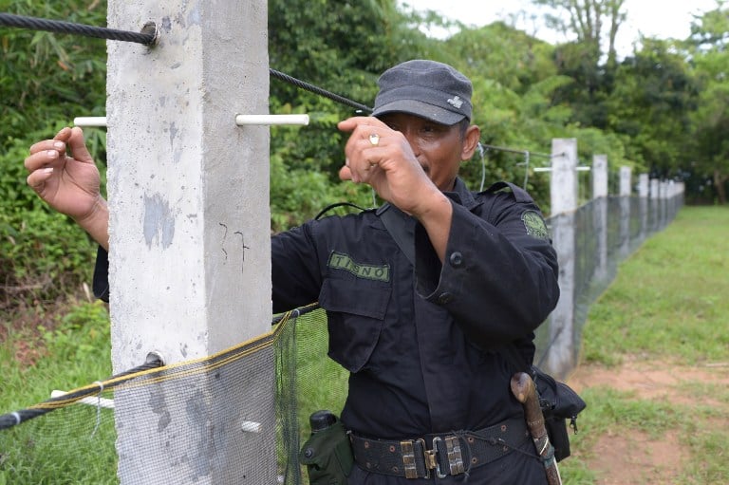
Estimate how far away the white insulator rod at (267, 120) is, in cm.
142.9
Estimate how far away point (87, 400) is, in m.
1.299
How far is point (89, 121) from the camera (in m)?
1.598
